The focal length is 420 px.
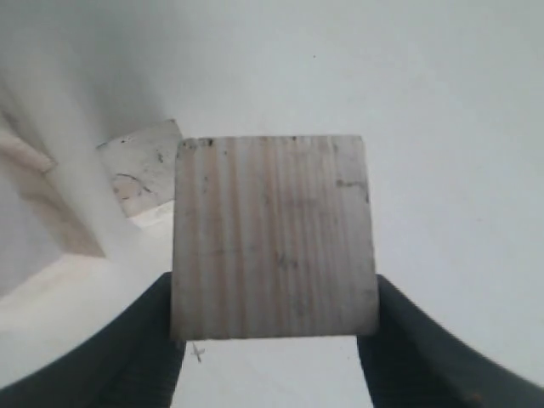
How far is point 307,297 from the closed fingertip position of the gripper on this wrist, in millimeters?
33

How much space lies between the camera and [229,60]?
0.840 ft

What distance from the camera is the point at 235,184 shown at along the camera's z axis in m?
0.093

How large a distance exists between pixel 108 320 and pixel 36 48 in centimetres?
16.1

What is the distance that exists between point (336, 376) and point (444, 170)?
216 millimetres

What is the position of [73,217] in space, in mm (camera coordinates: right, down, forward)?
(-107, 16, 228)

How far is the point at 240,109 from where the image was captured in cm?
25.2

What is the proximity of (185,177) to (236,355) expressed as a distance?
3.9 centimetres

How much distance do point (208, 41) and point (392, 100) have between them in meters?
0.119

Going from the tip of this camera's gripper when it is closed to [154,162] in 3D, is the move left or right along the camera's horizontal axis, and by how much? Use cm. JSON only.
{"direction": "left", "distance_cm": 5.6}

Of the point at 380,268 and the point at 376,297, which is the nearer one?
the point at 376,297

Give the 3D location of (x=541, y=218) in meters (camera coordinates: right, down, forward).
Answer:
(0.166, 0.019, 0.261)

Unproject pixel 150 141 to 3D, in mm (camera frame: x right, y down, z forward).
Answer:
(-59, -23, 207)

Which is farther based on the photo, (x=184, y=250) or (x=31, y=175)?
(x=31, y=175)

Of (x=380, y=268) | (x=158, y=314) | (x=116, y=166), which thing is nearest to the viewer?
(x=158, y=314)

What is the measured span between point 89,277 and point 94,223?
29mm

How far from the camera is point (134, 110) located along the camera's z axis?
24.5 centimetres

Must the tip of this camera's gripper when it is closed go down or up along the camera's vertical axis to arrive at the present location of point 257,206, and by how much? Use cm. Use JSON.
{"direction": "up", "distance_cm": 2.8}

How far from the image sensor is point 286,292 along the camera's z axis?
0.291ft

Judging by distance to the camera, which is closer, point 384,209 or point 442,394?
point 442,394

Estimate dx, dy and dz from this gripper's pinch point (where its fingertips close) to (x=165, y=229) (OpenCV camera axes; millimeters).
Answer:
(-59, -8, 116)

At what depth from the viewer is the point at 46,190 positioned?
0.721 ft

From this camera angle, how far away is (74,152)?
23.8cm

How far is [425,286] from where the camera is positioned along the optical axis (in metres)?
0.247

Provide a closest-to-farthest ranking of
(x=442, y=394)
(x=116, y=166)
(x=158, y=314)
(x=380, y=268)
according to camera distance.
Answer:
1. (x=442, y=394)
2. (x=158, y=314)
3. (x=116, y=166)
4. (x=380, y=268)

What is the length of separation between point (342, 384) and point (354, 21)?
0.247 m

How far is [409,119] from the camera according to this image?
0.262 m
